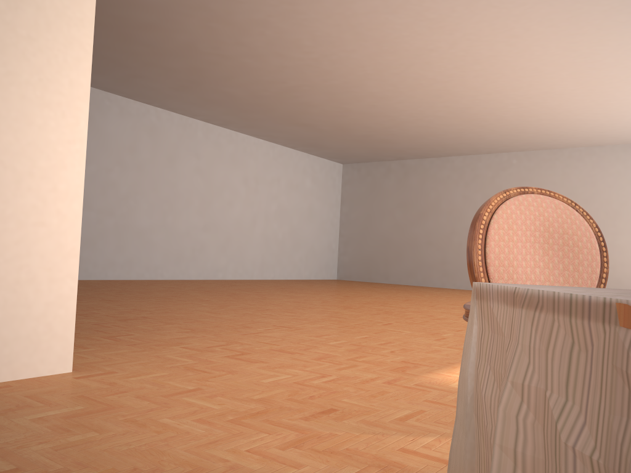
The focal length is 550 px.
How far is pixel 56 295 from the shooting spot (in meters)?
2.95

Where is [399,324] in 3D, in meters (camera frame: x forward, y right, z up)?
(6.23, 0.96, -0.93)

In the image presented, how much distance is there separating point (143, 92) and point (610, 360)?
12106mm

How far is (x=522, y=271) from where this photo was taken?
140cm

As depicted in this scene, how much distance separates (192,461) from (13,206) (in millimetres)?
1717

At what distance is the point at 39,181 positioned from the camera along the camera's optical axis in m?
2.86

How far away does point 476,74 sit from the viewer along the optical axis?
9407mm

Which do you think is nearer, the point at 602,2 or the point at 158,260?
the point at 602,2

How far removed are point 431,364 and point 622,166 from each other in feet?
41.1

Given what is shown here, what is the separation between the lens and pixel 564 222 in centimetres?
145

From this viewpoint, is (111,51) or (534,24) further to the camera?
(111,51)

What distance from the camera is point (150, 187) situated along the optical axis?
41.3 feet

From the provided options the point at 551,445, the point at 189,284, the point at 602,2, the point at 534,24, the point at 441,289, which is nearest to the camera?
the point at 551,445

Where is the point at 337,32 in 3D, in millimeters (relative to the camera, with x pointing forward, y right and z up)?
(7971, 328, 3068)

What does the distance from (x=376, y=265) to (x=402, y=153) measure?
3.75m

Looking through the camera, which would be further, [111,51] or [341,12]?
[111,51]

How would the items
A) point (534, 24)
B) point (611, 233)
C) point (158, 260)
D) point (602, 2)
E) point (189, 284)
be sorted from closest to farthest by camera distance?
point (602, 2)
point (534, 24)
point (189, 284)
point (158, 260)
point (611, 233)

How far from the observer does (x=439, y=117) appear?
40.2ft

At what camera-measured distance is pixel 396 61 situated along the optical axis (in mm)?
9002

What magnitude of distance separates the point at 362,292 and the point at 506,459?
11470 mm

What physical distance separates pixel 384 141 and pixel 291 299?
7421 mm

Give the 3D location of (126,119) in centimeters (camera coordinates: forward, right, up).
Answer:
(1200, -416, 271)

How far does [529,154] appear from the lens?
15.3 meters
